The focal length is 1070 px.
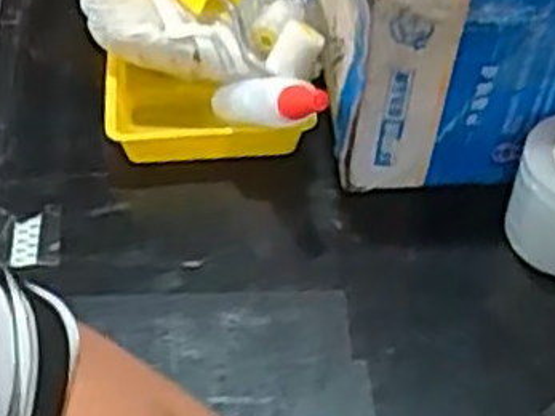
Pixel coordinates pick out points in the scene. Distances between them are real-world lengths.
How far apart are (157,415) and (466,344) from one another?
0.867 ft

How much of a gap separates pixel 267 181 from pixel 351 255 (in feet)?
0.246

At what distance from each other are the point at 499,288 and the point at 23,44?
334 millimetres

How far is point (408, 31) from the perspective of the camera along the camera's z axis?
51.6cm

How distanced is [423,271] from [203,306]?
12.0 cm

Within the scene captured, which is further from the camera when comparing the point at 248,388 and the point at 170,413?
the point at 248,388

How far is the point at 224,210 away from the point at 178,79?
0.089 metres

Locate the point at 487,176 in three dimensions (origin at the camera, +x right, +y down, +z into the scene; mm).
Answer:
(120, -18, 611)

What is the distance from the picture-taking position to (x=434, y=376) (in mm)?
539

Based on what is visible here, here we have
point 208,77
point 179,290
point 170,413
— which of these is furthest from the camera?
point 208,77

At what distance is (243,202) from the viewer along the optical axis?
0.604 meters

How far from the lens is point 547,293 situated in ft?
1.874

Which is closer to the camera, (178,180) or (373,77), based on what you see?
(373,77)

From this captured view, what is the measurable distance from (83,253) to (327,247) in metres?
0.134

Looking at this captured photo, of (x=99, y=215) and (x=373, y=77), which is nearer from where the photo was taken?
(x=373, y=77)

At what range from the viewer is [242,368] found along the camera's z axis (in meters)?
0.542

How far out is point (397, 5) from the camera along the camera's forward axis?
19.74 inches

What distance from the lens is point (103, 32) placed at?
23.81 inches

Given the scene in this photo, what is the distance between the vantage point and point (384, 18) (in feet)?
1.672

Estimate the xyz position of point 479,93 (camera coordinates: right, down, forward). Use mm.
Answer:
(104, -59, 551)

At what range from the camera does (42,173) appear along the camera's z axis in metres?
0.605

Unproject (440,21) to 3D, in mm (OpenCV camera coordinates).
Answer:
(78, -90, 510)

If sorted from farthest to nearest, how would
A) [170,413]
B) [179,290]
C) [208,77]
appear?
[208,77]
[179,290]
[170,413]
